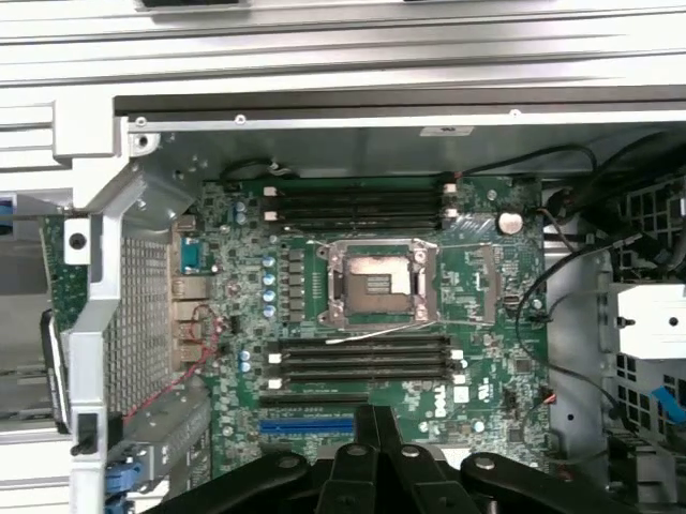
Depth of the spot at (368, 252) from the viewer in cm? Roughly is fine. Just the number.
36
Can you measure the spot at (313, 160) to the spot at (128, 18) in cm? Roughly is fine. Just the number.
25
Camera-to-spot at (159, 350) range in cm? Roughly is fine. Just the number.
30
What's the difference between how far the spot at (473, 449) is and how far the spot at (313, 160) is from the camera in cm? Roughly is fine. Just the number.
5
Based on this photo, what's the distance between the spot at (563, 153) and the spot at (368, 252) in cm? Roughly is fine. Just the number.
16
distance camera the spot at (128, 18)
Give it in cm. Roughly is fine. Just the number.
39
